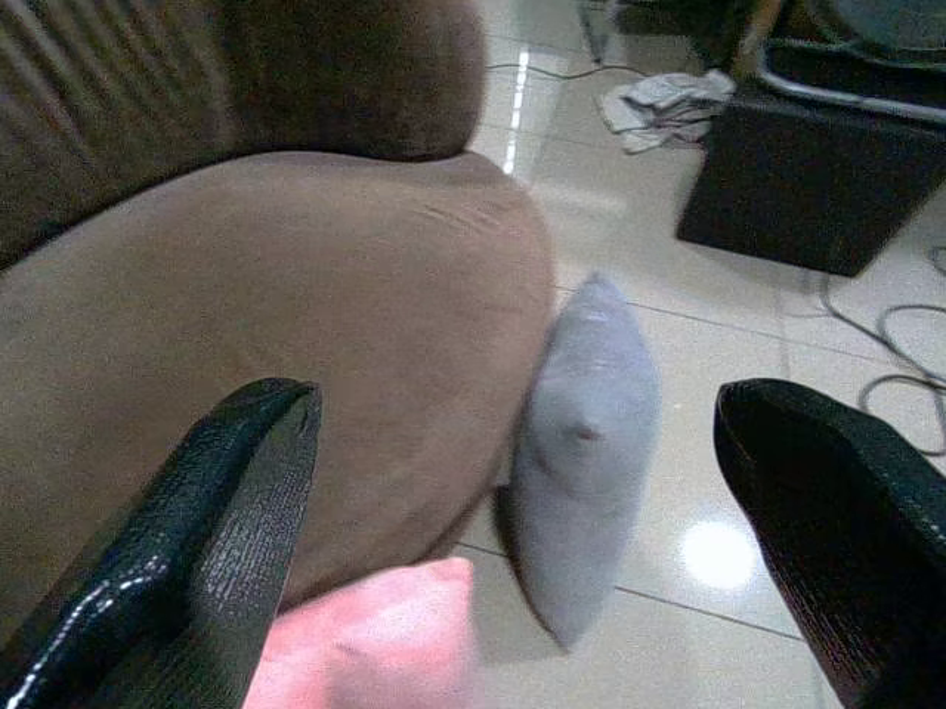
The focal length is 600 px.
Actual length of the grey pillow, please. 16.5 inches
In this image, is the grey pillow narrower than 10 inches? yes
